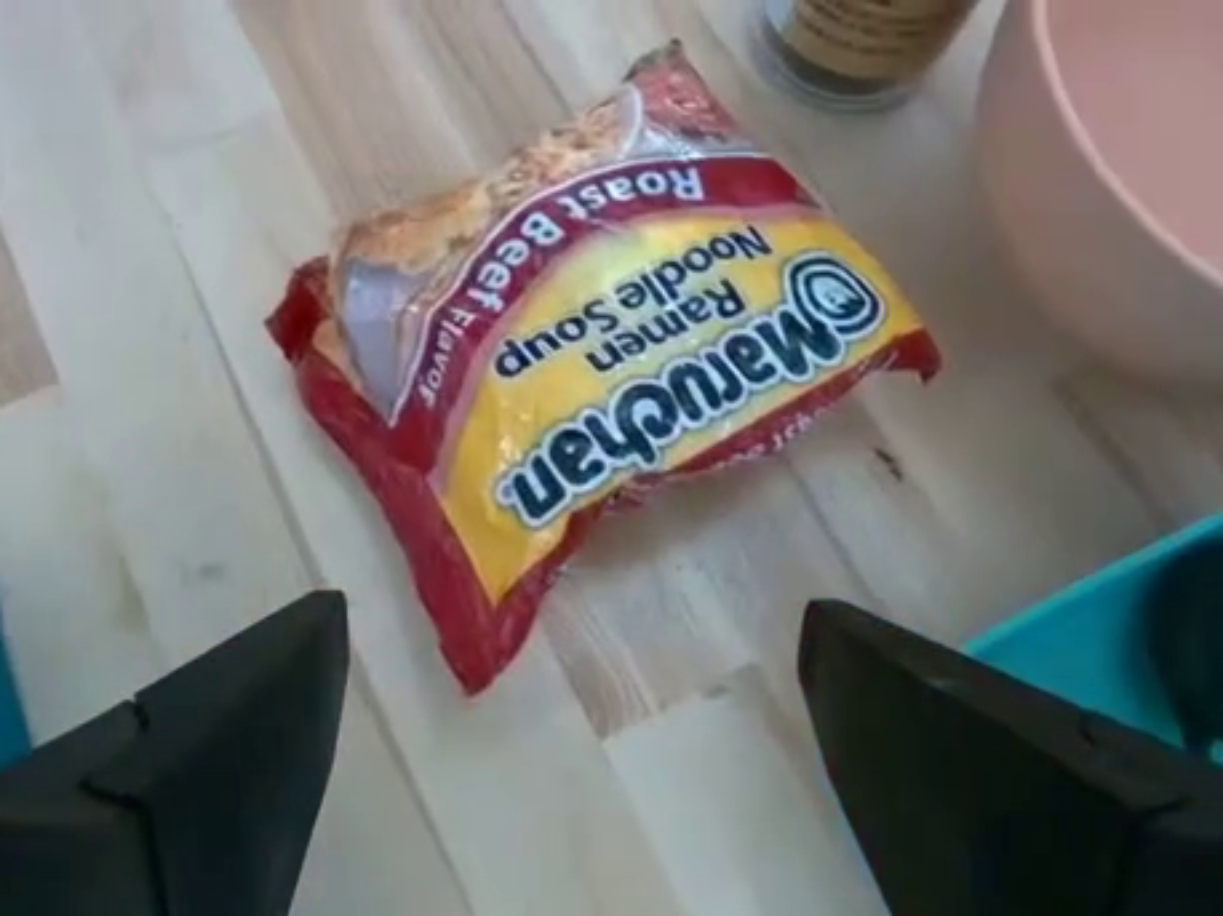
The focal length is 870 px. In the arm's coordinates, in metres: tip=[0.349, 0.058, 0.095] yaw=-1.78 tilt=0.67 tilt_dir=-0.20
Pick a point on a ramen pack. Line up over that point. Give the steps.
Ramen pack: pixel (578, 332)
Where the gripper would land: (544, 695)
Offset right in the image ≈ 0.005 m
Offset up in the image ≈ 0.069 m
Image right, in the arm's axes = (cos(yaw), sin(yaw)) = (cos(-1.78), sin(-1.78)) = (-0.208, -0.978)
Image up, in the arm's axes = (-sin(yaw), cos(yaw)) = (0.978, -0.208)
Move = offset right * image right + offset up * image up = 0.005 * (-0.208, -0.978) + 0.069 * (0.978, -0.208) = (0.066, -0.019) m
New position = tip + move = (0.349, 0.058) + (0.066, -0.019) = (0.415, 0.039) m
Length of the move = sqrt(0.066^2 + (-0.019)^2) = 0.069 m
Already lined up (within 0.02 m)? 0.069 >= 0.02, so no
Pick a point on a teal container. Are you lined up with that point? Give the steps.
Teal container: pixel (1069, 644)
Where the gripper would land: (544, 695)
Offset right in the image ≈ 0.130 m
Offset up in the image ≈ 0.011 m
Image right, in the arm's axes = (cos(yaw), sin(yaw)) = (cos(-1.78), sin(-1.78)) = (-0.208, -0.978)
Image up, in the arm's axes = (-sin(yaw), cos(yaw)) = (0.978, -0.208)
Move = offset right * image right + offset up * image up = 0.130 * (-0.208, -0.978) + 0.011 * (0.978, -0.208) = (-0.016, -0.129) m
New position = tip + move = (0.349, 0.058) + (-0.016, -0.129) = (0.333, -0.071) m
Length of the move = sqrt((-0.016)^2 + (-0.129)^2) = 0.130 m
Lined up (within 0.02 m)? 0.130 >= 0.02, so no
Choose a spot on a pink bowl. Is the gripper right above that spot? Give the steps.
Pink bowl: pixel (1165, 110)
Where the gripper would land: (544, 695)
Offset right in the image ≈ 0.178 m
Offset up in the image ≈ 0.159 m
Image right, in the arm's axes = (cos(yaw), sin(yaw)) = (cos(-1.78), sin(-1.78)) = (-0.208, -0.978)
Image up, in the arm's axes = (-sin(yaw), cos(yaw)) = (0.978, -0.208)
Move = offset right * image right + offset up * image up = 0.178 * (-0.208, -0.978) + 0.159 * (0.978, -0.208) = (0.118, -0.207) m
New position = tip + move = (0.349, 0.058) + (0.118, -0.207) = (0.467, -0.149) m
Length of the move = sqrt(0.118^2 + (-0.207)^2) = 0.238 m
Lined up (within 0.02 m)? 0.238 >= 0.02, so no
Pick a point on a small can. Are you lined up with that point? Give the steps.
Small can: pixel (855, 49)
Where the gripper would land: (544, 695)
Offset right in the image ≈ 0.086 m
Offset up in the image ≈ 0.169 m
Image right, in the arm's axes = (cos(yaw), sin(yaw)) = (cos(-1.78), sin(-1.78)) = (-0.208, -0.978)
Image up, in the arm's axes = (-sin(yaw), cos(yaw)) = (0.978, -0.208)
Move = offset right * image right + offset up * image up = 0.086 * (-0.208, -0.978) + 0.169 * (0.978, -0.208) = (0.147, -0.119) m
New position = tip + move = (0.349, 0.058) + (0.147, -0.119) = (0.496, -0.061) m
Length of the move = sqrt(0.147^2 + (-0.119)^2) = 0.189 m
Lined up (within 0.02 m)? 0.189 >= 0.02, so no
